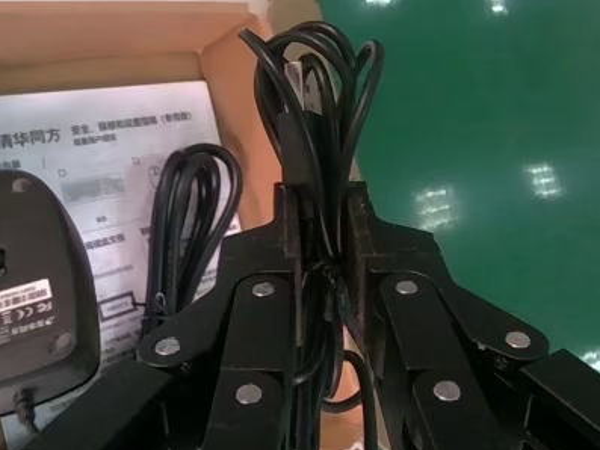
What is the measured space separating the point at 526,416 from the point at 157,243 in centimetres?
26.3

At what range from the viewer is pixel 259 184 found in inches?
14.99

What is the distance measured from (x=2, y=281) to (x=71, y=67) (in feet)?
0.428

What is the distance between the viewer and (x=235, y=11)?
0.341m

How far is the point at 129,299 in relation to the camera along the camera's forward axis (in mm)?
336

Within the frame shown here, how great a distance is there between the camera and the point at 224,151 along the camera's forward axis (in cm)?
36.5

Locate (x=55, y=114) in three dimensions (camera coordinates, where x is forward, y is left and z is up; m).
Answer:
(0.322, 0.122, 0.055)

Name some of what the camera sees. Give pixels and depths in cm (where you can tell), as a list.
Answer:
- printed leaflet (74,138): 32.8 cm
- black mouse (2,290): 24.9 cm
- coiled cord (189,207)
- bundled black cable (310,117)

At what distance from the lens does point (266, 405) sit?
0.087 m

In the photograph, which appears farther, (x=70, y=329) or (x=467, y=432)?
(x=70, y=329)

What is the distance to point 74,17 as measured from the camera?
28.3 centimetres

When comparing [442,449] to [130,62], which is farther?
[130,62]

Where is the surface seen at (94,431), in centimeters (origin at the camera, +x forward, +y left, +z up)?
(8.4, 2.6, -2.6)

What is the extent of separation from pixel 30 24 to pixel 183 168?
107mm

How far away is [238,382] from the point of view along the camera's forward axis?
91mm

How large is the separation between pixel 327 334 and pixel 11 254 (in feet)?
0.523

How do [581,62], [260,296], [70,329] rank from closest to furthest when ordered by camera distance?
[260,296] < [70,329] < [581,62]

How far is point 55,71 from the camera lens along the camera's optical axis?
0.324 metres
